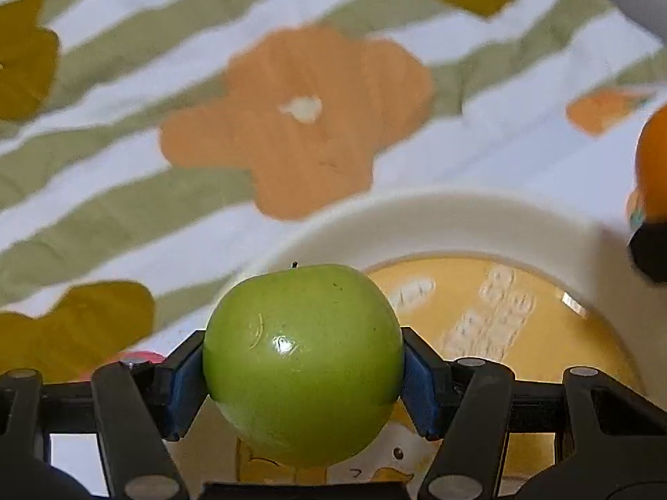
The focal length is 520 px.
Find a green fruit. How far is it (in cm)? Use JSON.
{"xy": [301, 347], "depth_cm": 11.5}
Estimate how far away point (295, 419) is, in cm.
11.4
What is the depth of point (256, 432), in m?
0.118
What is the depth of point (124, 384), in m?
0.096
